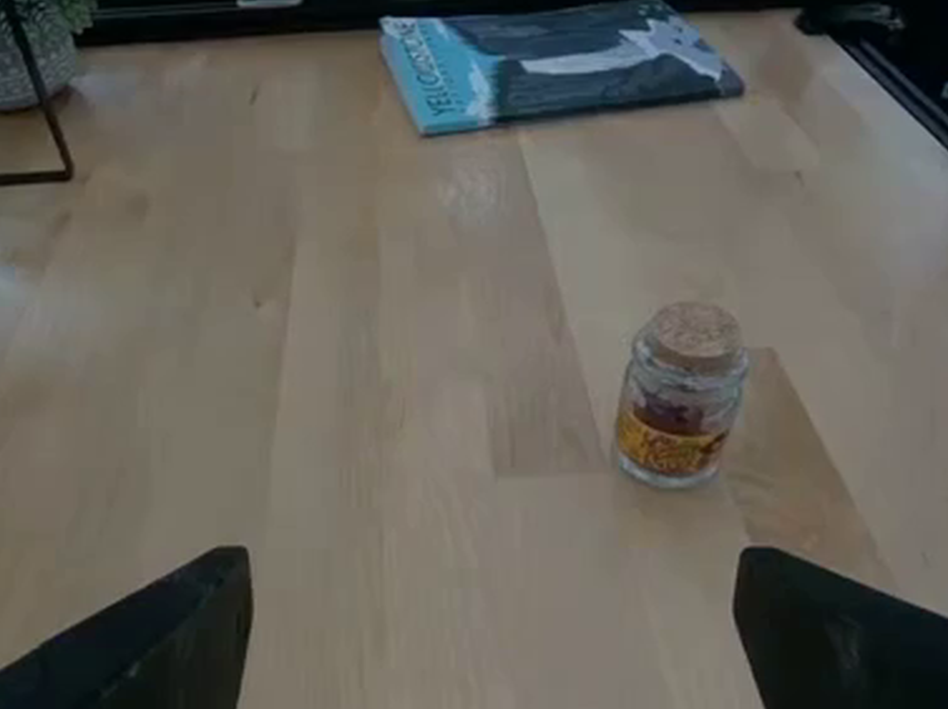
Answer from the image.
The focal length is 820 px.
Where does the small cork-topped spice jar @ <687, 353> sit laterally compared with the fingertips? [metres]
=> Right 0.075 m
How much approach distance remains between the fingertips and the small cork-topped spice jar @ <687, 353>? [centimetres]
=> 16.3 cm
